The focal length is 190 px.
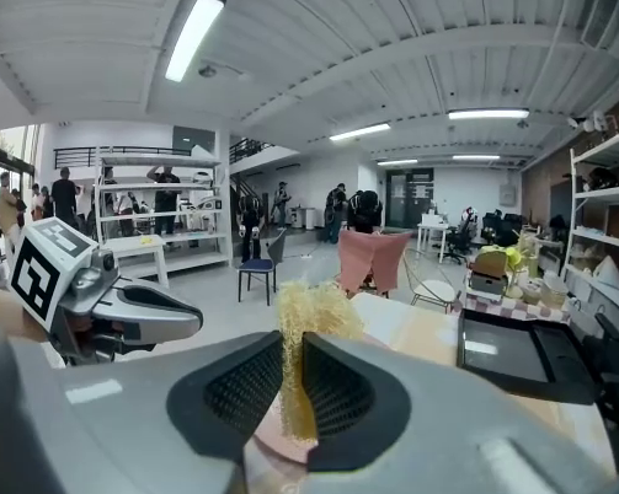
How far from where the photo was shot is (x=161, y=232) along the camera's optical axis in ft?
8.26

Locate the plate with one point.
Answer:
[272,439]

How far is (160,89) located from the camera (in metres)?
1.69

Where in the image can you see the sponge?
(308,316)

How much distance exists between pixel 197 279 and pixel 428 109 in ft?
15.95

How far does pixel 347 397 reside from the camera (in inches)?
2.76

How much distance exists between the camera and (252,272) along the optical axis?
72.26 inches

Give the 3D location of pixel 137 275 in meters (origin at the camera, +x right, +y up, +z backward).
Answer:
(-2.310, -0.417, -1.911)

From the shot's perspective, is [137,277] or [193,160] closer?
[137,277]

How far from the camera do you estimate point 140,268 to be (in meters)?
2.13

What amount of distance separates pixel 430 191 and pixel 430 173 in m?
0.52

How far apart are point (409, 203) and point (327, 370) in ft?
20.59

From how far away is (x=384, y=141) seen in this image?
4.58 m

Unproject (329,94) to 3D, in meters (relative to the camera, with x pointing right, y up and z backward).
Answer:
(0.359, 2.460, -2.471)

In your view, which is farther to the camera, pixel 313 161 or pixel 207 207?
pixel 313 161

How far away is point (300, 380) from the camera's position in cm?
10.6

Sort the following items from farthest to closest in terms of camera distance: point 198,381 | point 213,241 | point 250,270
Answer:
1. point 213,241
2. point 250,270
3. point 198,381

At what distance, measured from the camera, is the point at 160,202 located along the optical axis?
2419 millimetres

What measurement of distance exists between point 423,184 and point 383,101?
336.4 centimetres
